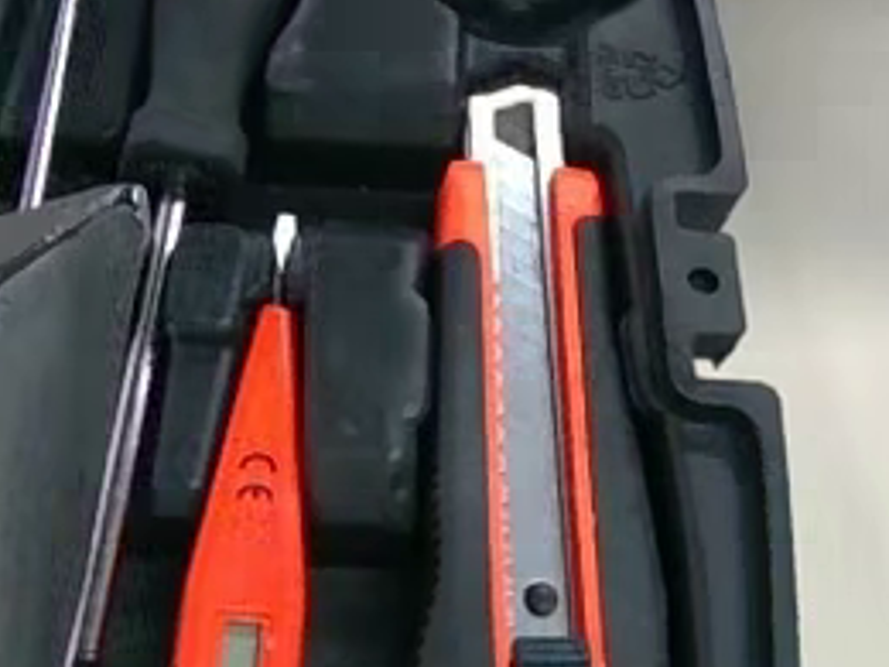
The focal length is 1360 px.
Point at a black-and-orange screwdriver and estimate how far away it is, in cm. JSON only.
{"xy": [241, 620], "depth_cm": 18.0}
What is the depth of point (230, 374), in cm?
20.4
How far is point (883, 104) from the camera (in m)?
0.28
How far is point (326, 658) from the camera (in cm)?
18.8
